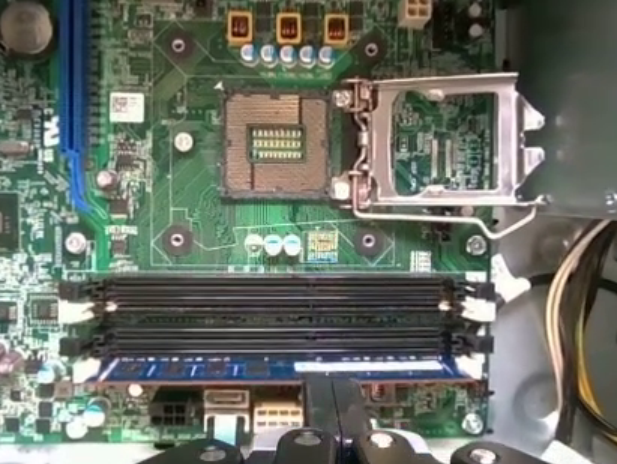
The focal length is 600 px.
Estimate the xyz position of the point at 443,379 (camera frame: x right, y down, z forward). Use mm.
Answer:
(48, 52, 213)

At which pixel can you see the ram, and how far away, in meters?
(258, 368), 0.220 meters

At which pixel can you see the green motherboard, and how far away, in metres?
(183, 42), 0.227 metres

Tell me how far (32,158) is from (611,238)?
22.6 cm

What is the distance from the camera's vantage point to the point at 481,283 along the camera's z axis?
0.736 ft

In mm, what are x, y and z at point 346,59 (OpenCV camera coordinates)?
(15, -68, 232)

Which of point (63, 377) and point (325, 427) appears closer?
point (325, 427)

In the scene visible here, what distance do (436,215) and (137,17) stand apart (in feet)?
0.452

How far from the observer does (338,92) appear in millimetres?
231

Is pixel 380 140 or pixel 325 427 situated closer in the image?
pixel 325 427

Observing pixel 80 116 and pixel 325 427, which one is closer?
pixel 325 427

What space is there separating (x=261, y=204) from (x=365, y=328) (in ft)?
0.207

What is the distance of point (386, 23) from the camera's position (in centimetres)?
23.3

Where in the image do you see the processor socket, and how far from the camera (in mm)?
[275, 140], 231 mm

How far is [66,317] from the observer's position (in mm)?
212

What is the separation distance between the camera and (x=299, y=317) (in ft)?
0.762

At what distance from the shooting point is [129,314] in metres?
0.227

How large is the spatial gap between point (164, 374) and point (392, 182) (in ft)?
0.367

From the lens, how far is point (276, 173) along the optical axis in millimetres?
232

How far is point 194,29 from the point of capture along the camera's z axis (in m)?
0.227
